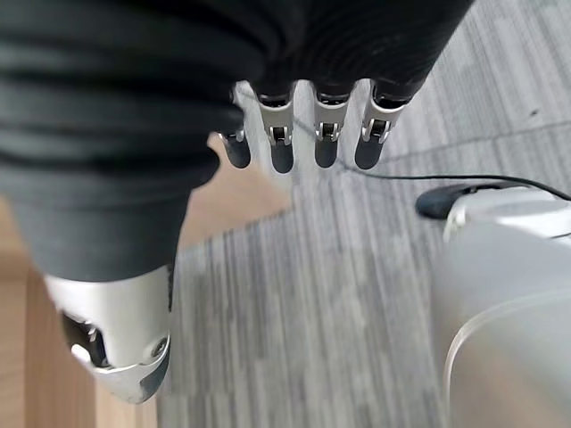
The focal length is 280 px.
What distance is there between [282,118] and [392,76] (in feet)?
0.214

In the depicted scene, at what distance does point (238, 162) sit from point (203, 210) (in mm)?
366

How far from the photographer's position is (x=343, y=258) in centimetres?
60.9

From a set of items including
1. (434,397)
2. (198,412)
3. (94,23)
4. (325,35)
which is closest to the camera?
(94,23)

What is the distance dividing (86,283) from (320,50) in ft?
0.250

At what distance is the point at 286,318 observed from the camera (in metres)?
0.623

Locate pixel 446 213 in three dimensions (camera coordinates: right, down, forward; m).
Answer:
(0.347, -0.030, 0.557)

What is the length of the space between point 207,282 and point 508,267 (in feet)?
1.970

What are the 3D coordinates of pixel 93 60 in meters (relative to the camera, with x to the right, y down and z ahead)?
(-0.025, -0.024, 0.040)

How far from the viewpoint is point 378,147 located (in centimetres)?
16.4

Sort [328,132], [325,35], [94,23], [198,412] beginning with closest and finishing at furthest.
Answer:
[94,23] < [325,35] < [328,132] < [198,412]

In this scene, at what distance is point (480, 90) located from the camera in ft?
1.896

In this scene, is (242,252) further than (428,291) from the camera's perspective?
Yes

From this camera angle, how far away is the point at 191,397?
0.656 meters

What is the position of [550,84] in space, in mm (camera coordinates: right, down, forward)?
(557, -288, 544)

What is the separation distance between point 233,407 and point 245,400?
34mm

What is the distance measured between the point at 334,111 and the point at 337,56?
7.6cm

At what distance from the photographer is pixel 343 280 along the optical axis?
23.73 inches

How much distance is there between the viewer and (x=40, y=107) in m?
0.042

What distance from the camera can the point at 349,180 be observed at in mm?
631

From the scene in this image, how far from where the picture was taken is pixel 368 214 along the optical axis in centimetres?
60.9

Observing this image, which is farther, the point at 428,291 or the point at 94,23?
the point at 428,291

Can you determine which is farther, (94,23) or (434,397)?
(434,397)
